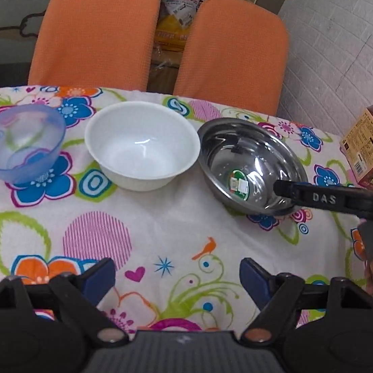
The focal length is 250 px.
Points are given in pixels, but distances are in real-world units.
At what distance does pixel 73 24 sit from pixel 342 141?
2.708 ft

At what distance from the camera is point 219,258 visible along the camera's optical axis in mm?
251

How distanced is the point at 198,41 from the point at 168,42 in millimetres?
376

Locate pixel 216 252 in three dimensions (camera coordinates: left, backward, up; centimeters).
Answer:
(-3.1, -25.4, -6.8)

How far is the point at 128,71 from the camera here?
0.713 meters

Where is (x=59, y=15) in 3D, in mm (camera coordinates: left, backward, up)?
(395, -575, 544)

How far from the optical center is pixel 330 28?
736 millimetres

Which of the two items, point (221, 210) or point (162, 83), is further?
point (162, 83)

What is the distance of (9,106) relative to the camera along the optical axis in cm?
29.7

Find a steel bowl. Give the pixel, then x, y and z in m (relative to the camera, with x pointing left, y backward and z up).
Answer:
(249,165), at (-0.083, -0.324, 0.027)

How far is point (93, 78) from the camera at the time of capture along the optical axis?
0.723 metres

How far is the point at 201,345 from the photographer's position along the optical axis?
5.4 centimetres

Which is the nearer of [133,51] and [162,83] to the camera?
[133,51]

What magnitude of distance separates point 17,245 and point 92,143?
0.420ft

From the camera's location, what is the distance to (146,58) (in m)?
0.698

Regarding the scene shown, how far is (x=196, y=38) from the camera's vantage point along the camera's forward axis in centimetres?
72.0

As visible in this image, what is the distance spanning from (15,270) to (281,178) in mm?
320

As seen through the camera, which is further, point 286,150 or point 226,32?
point 226,32

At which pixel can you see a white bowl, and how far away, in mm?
[141,146], 309 mm

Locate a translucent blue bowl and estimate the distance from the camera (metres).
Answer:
(20, 144), 0.265 metres
